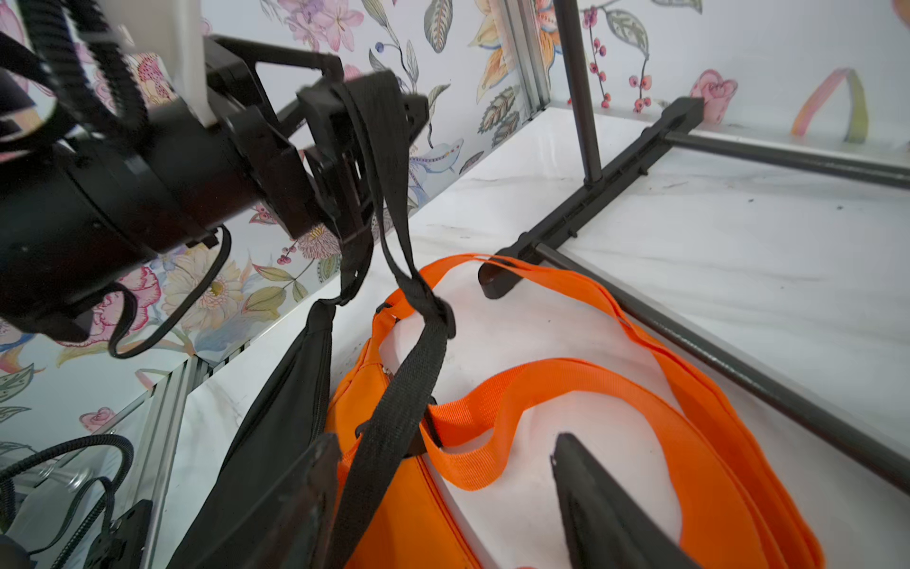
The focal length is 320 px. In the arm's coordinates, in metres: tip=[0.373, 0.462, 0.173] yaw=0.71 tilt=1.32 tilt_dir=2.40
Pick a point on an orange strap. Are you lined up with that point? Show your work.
Orange strap: at (472, 457)
Going straight down, the gripper lands at: (548, 548)
Error right in the picture: about -0.031 m
Error up in the picture: about 0.039 m
Picture right, in the arm's axes = (cos(yaw), sin(yaw)) = (cos(0.71), sin(0.71)) = (0.758, 0.652)
Picture up, in the arm's axes = (-sin(yaw), cos(yaw)) = (-0.652, 0.758)
Move = error right * picture right + error up * picture up = -0.031 * (0.758, 0.652) + 0.039 * (-0.652, 0.758) = (-0.049, 0.009) m
Goal = tip + move = (0.373, 0.462) + (-0.049, 0.009) = (0.324, 0.471) m
Length of the move = sqrt((-0.049)^2 + 0.009^2) = 0.050 m
Lined up (within 0.02 m)? 0.050 >= 0.02, so no
